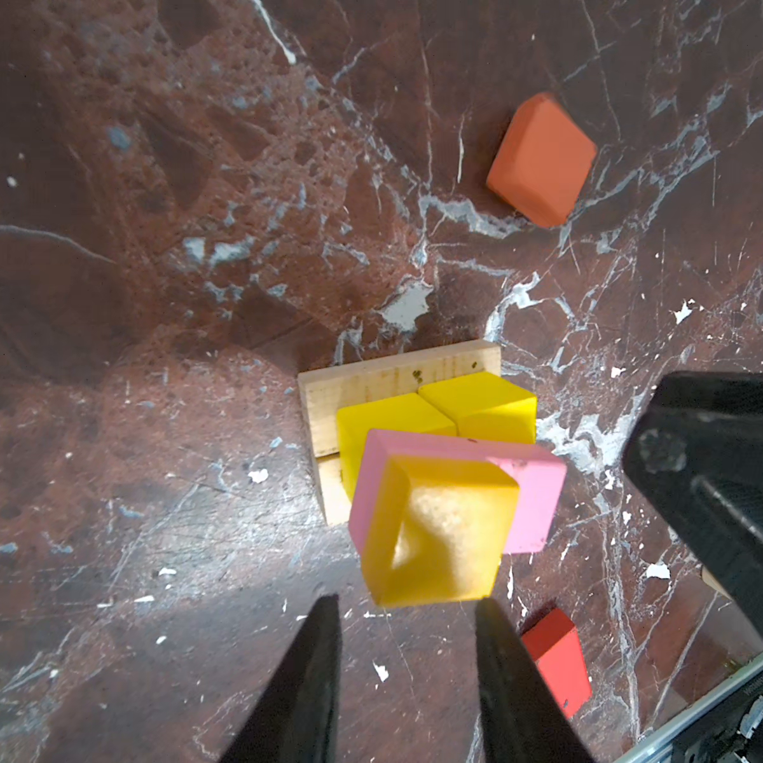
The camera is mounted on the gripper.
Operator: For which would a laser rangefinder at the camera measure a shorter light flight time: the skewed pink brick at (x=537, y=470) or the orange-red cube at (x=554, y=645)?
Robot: the skewed pink brick
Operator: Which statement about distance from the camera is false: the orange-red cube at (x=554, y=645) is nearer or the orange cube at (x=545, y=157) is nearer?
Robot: the orange-red cube is nearer
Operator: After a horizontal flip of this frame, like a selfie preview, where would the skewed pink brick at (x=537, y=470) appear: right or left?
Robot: left
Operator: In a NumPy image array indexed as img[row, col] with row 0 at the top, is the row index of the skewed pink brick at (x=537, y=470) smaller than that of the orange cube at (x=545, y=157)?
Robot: no
